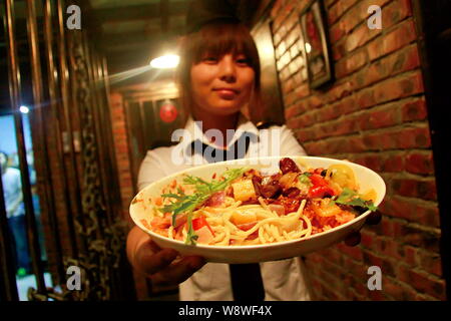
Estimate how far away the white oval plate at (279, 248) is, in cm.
40.5
